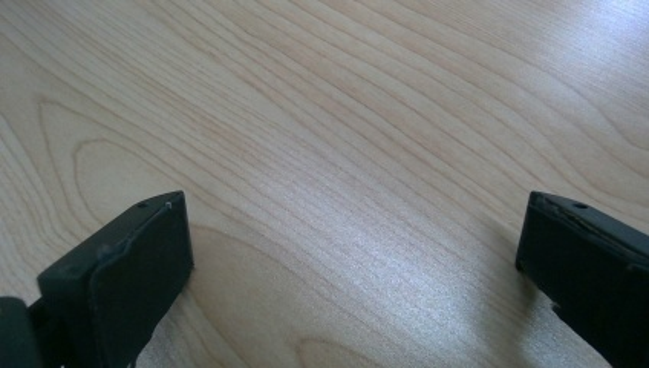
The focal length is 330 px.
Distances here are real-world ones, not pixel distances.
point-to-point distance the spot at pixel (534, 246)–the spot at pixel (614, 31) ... 12 cm.
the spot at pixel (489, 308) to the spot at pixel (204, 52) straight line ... 13 cm.
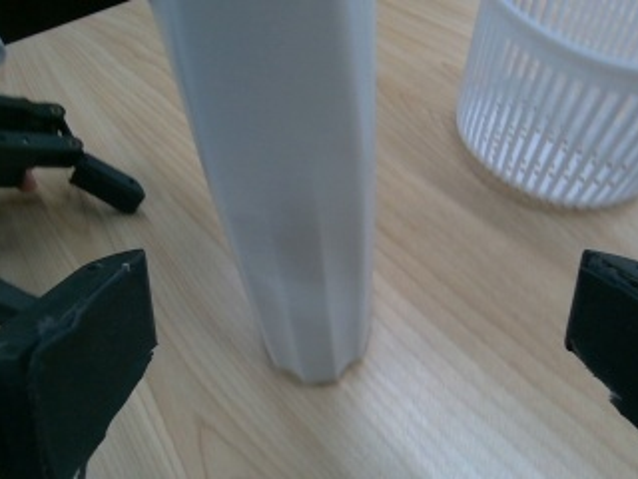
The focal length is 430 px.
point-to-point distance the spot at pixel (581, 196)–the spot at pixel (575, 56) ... 8 cm.
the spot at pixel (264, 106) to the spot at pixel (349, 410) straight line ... 14 cm.
